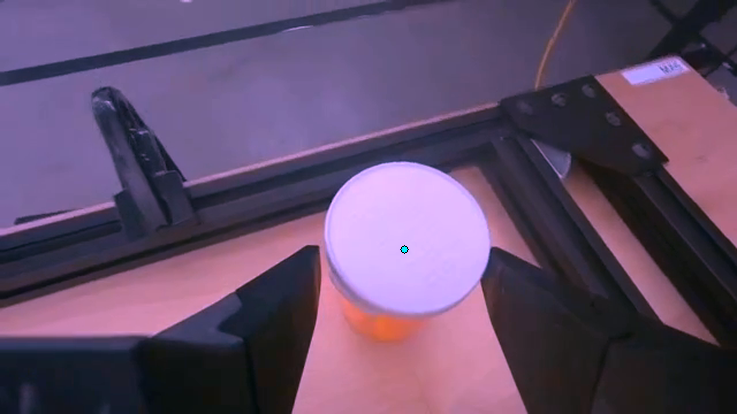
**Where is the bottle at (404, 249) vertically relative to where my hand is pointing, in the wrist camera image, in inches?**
up 0.5

